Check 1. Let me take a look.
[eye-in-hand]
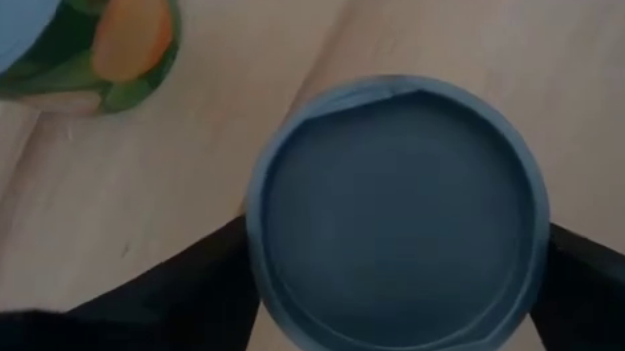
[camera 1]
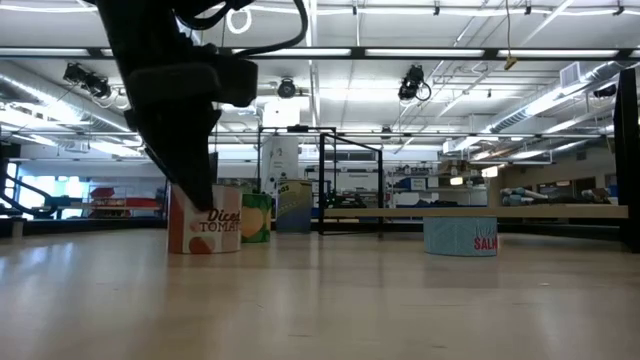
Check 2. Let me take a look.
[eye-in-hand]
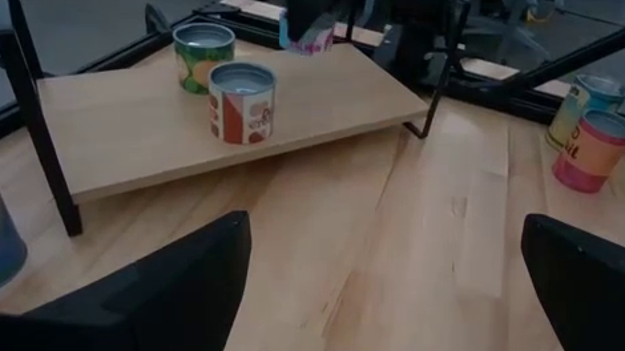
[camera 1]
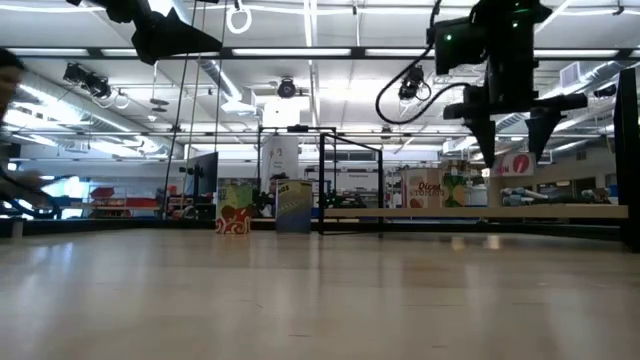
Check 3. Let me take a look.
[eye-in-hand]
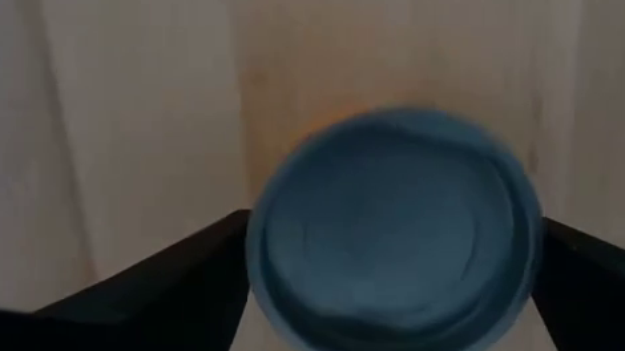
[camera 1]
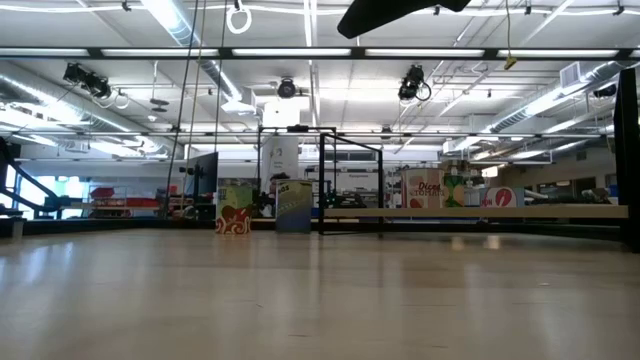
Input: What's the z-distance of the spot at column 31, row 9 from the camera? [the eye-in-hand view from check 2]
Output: ~106.0in
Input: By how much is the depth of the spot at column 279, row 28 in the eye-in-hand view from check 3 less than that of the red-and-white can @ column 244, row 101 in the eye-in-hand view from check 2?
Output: 11.3in
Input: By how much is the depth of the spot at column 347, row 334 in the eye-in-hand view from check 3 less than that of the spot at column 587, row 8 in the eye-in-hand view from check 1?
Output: 1.4in
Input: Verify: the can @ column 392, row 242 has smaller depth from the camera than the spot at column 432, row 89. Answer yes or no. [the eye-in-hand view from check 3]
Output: yes
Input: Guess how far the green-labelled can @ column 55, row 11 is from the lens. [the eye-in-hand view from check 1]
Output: ~4.0in
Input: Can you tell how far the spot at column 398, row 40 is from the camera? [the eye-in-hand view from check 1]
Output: ~5.5in
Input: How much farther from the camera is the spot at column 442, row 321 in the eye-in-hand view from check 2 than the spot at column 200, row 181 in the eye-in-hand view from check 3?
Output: 8.7in
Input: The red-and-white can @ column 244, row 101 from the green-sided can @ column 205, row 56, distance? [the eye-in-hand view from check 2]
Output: ~3.9in
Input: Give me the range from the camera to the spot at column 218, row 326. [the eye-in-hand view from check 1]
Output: ~3.1in
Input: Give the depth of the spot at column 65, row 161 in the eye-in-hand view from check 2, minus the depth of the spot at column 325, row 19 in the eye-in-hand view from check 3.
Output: 10.9in
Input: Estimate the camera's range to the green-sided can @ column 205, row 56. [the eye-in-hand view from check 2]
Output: ~18.2in
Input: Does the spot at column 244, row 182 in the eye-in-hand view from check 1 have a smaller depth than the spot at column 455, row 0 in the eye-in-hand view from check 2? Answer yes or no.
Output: yes
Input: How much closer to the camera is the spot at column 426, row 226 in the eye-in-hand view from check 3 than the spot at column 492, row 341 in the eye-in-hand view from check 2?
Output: 9.5in
